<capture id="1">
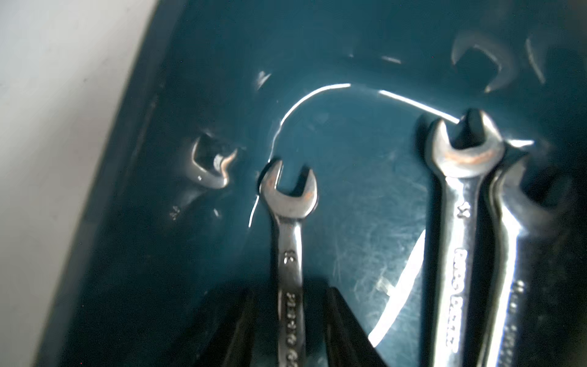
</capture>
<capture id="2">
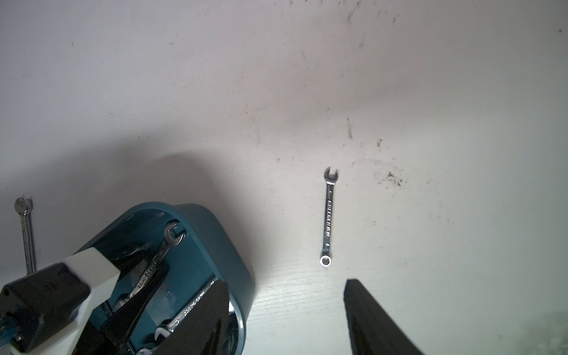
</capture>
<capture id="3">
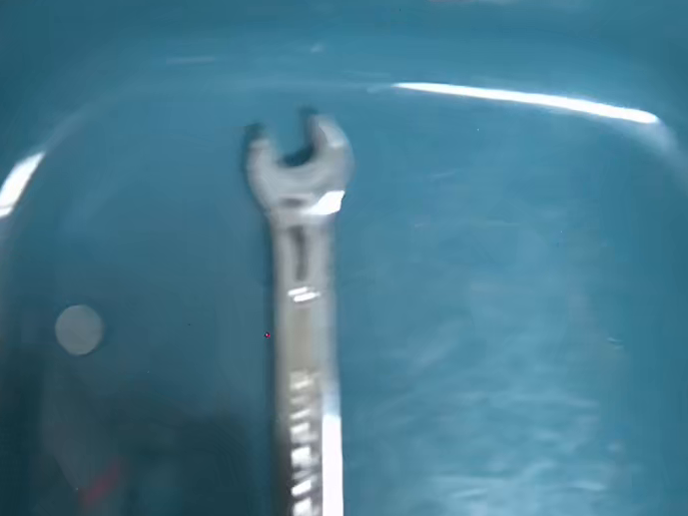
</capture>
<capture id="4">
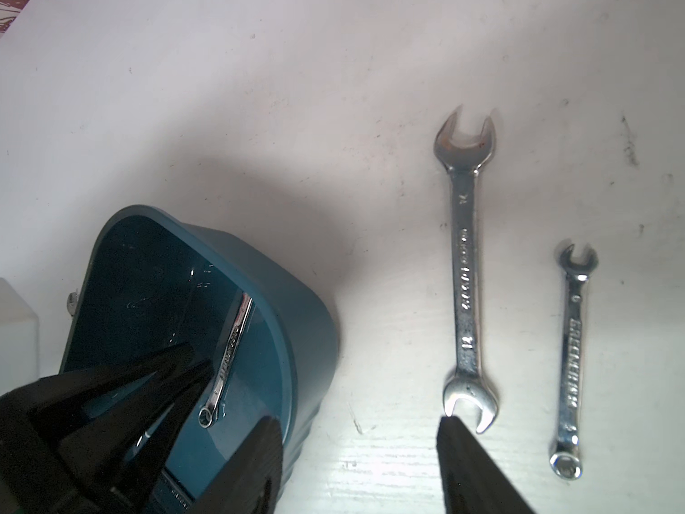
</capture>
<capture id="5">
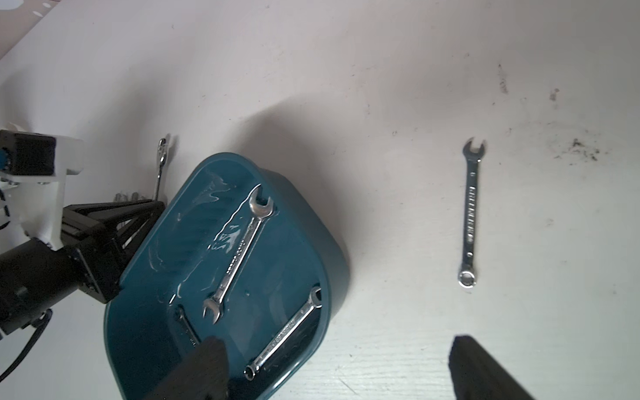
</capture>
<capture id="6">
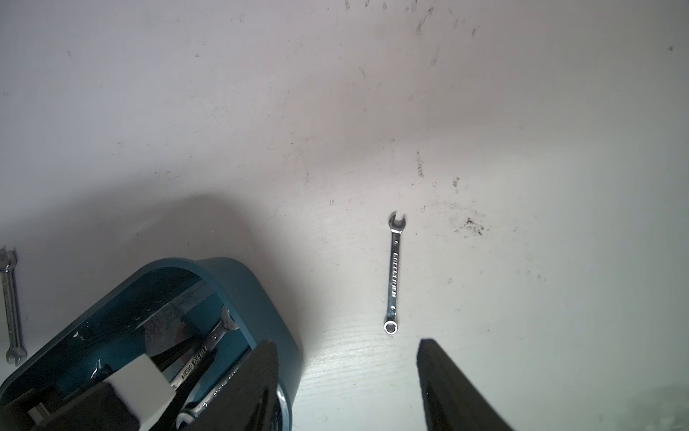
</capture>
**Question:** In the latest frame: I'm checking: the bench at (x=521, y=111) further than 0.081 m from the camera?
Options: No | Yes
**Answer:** Yes

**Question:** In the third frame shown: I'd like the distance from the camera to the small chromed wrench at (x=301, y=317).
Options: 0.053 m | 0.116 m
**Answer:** 0.116 m

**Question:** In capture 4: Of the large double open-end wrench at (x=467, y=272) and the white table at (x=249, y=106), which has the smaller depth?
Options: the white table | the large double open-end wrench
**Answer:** the large double open-end wrench

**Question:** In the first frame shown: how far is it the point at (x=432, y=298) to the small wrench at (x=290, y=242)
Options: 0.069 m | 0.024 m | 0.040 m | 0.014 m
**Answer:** 0.069 m

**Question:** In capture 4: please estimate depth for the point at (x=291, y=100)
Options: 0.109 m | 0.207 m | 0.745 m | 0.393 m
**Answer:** 0.207 m

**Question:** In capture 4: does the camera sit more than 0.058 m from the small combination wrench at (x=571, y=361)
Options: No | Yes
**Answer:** Yes

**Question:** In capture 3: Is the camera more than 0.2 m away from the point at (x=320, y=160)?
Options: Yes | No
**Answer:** No

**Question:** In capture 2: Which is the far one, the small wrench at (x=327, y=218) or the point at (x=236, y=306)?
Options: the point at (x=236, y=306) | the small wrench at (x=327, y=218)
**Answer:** the small wrench at (x=327, y=218)

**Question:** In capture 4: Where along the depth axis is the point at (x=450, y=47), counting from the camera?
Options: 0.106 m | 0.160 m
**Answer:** 0.160 m

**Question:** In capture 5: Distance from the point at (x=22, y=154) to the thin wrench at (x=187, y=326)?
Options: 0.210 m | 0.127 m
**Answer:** 0.210 m

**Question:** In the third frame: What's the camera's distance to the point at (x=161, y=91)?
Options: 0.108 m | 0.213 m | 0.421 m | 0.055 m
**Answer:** 0.108 m

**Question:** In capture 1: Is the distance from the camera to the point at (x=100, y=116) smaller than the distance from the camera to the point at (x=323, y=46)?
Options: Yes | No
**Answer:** No

